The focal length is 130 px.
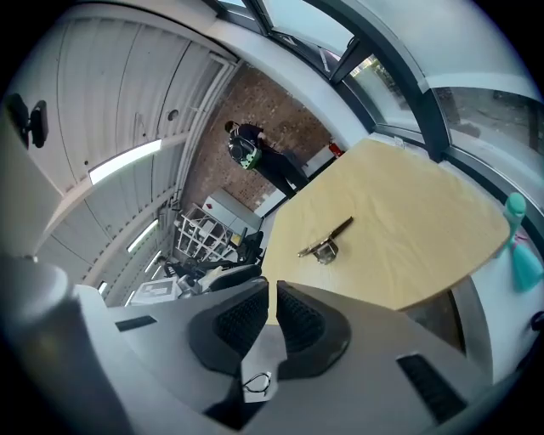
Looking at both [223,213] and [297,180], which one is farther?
[223,213]

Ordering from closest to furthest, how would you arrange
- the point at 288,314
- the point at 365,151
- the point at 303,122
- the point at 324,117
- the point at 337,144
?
1. the point at 288,314
2. the point at 365,151
3. the point at 324,117
4. the point at 337,144
5. the point at 303,122

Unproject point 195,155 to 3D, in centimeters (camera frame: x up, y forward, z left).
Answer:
(163.8, 292.2, 205.3)

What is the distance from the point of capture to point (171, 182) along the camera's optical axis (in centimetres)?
334.7

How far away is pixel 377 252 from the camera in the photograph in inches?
7.55

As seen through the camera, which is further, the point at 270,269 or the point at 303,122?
the point at 303,122

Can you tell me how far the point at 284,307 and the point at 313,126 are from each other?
9.452 feet

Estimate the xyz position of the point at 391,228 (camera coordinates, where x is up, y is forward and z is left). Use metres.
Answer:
(-0.020, 0.191, -0.224)

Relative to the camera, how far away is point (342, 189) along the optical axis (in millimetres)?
394

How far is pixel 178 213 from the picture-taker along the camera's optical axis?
13.184 feet

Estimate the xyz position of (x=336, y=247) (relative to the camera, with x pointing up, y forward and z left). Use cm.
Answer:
(-6.9, 27.5, -14.6)

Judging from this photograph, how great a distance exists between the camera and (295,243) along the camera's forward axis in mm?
435

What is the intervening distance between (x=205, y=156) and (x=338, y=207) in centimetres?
353.9

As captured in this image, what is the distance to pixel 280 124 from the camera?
224.0 centimetres

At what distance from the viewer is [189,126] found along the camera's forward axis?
238.9 cm

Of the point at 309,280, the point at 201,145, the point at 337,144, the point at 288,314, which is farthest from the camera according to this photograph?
the point at 201,145

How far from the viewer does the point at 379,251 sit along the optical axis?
0.19 meters

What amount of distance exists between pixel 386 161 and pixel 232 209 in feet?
10.80

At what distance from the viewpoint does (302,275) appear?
0.32 metres

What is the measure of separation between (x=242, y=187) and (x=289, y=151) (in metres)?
1.50

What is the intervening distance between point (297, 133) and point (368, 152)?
240.6 cm

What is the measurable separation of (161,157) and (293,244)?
3542 mm

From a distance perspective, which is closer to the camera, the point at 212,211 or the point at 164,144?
the point at 164,144
